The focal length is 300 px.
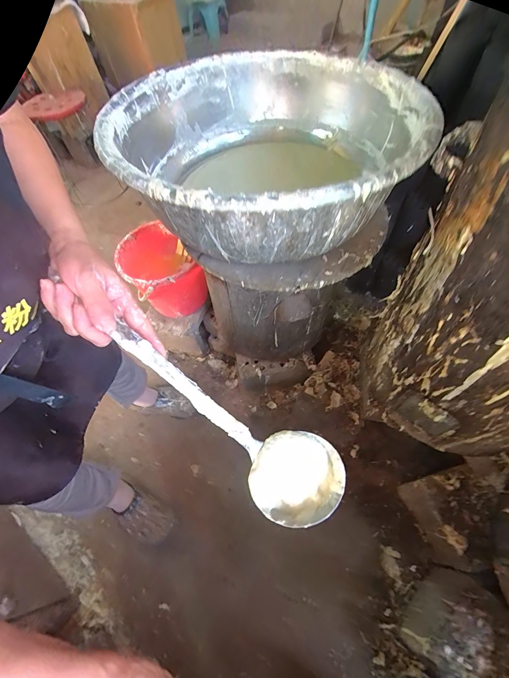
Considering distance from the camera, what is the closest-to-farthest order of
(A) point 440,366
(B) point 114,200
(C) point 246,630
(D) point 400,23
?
(A) point 440,366 < (C) point 246,630 < (D) point 400,23 < (B) point 114,200

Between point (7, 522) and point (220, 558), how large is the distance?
603 mm

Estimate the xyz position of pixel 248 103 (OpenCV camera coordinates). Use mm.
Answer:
(-16, -581, 729)

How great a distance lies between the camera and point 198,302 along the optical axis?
0.958 metres

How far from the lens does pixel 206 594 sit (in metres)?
0.764

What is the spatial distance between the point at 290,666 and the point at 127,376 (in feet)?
2.604

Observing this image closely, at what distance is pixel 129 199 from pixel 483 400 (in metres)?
1.770

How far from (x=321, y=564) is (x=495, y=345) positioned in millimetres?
719

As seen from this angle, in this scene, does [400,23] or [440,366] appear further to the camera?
[400,23]

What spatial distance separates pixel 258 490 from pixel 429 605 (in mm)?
747

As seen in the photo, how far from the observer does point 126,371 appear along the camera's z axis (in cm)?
77.1

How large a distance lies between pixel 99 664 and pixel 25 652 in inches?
2.66

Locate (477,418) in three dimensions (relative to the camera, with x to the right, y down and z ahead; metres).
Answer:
(0.373, 0.133, 0.496)

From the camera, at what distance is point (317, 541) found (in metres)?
0.802

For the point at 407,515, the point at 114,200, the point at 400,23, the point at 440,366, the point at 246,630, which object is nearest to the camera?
the point at 440,366

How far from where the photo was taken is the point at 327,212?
434 millimetres

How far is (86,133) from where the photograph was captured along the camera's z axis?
1662 millimetres

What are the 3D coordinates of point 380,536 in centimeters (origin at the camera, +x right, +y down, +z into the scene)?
(34.3, 54.0, 80.6)

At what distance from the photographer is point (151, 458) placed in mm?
945

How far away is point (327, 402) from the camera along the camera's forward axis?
81.4 cm

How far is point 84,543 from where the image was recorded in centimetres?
83.3

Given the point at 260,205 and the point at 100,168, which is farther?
the point at 100,168

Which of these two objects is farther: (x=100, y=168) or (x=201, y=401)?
(x=100, y=168)
